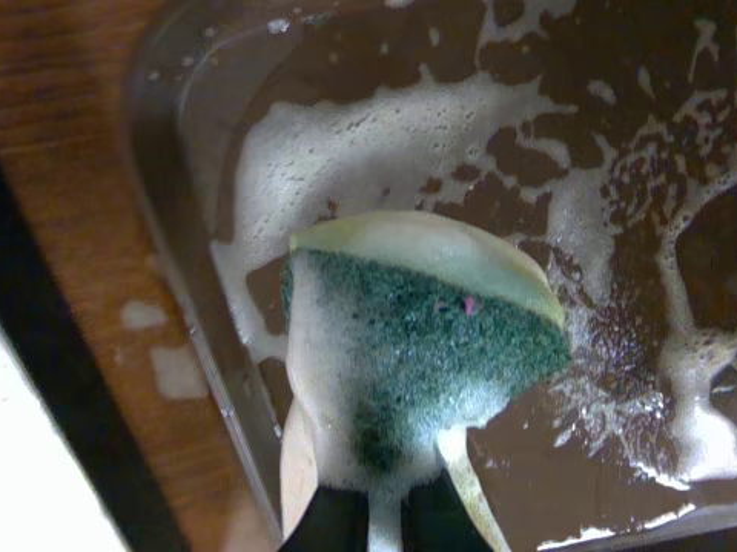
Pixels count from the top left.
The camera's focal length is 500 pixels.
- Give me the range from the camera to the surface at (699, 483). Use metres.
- 0.241 meters.
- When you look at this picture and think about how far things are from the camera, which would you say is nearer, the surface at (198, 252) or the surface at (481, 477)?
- The surface at (198, 252).
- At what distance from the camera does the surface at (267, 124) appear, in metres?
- 0.170 meters.
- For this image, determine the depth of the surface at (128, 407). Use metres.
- 0.215 meters.
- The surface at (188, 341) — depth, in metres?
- 0.204 meters.
